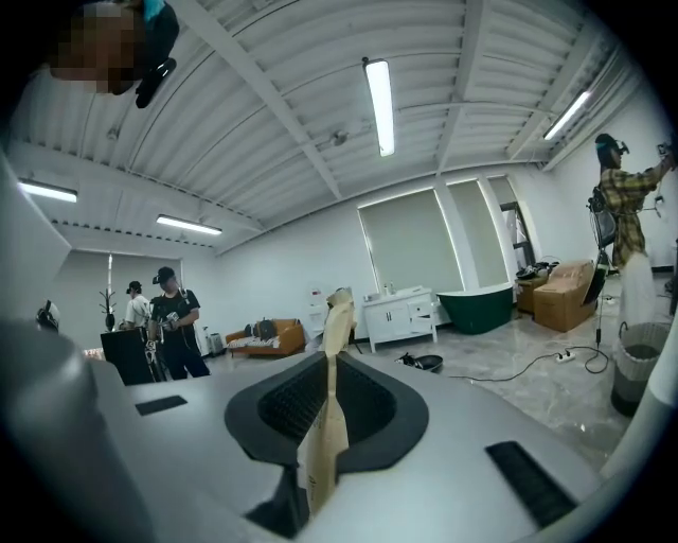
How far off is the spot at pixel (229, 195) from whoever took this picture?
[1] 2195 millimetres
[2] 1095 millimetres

1

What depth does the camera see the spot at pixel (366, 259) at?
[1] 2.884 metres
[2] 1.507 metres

1

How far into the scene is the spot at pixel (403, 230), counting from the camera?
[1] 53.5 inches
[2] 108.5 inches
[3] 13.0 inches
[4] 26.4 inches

2

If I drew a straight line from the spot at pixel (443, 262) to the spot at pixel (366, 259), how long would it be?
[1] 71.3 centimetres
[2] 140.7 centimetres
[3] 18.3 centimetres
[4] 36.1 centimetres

2

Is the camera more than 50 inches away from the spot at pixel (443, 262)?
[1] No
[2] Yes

2

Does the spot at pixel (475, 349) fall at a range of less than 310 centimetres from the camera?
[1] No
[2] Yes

2

